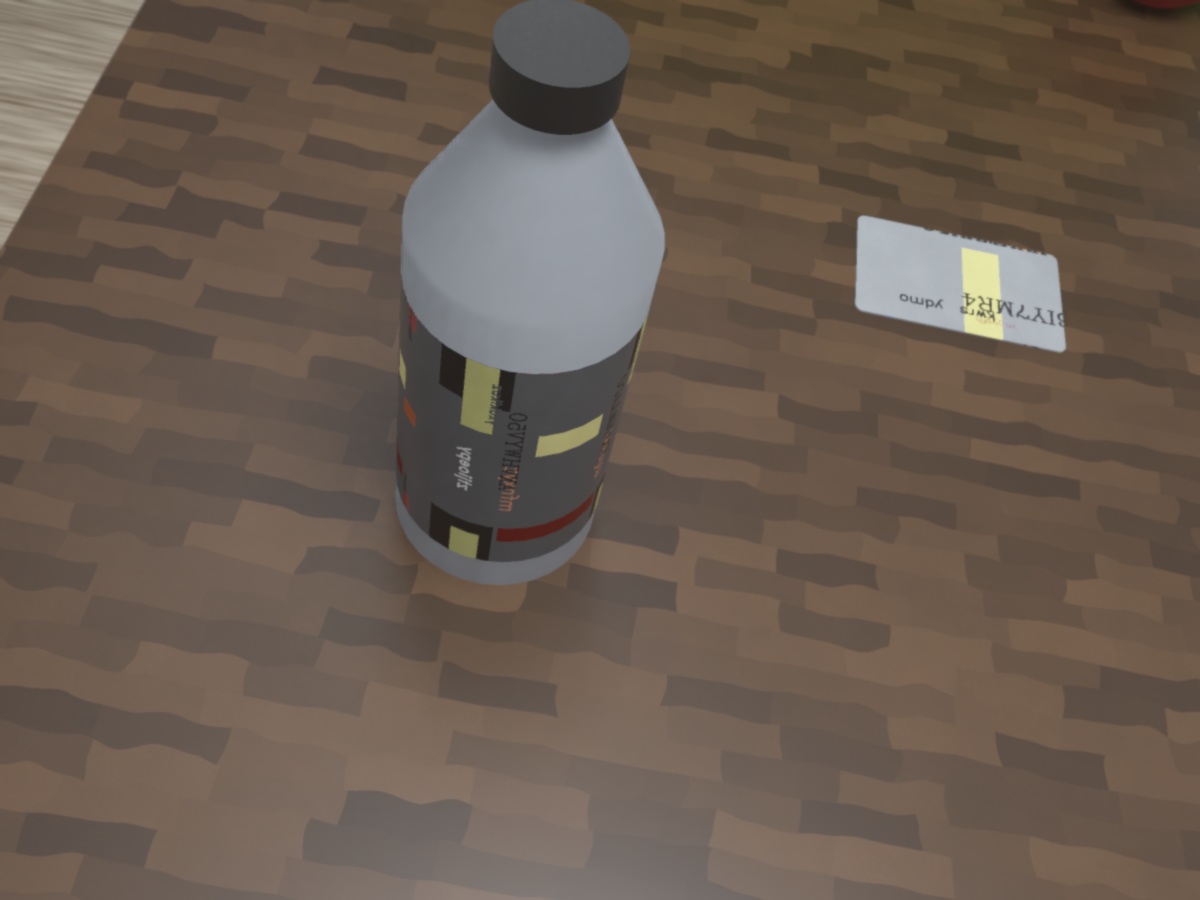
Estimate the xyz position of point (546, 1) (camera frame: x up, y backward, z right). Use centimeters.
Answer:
(10.0, -28.1, -1.2)

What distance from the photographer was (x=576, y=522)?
0.39 m

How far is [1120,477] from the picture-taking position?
46.8cm

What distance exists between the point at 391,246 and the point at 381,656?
17.1cm

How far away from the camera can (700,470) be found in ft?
1.45

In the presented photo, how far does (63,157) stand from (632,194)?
284 millimetres

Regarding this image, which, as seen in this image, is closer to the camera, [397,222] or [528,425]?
[528,425]

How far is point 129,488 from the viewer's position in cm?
40.6

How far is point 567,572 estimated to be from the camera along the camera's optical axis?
1.350 feet

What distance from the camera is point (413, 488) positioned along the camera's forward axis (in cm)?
38.3

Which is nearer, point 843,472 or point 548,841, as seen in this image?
point 548,841

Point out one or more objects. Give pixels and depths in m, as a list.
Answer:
- bottle [523,304]: 0.298 m

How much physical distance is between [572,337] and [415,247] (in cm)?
4.4

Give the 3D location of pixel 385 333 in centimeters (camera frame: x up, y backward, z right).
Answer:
(4.2, -45.7, -7.8)

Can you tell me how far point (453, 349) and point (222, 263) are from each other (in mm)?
185

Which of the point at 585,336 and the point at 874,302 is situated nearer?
the point at 585,336

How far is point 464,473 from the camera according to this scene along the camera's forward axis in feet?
1.17

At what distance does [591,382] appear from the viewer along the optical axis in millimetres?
327
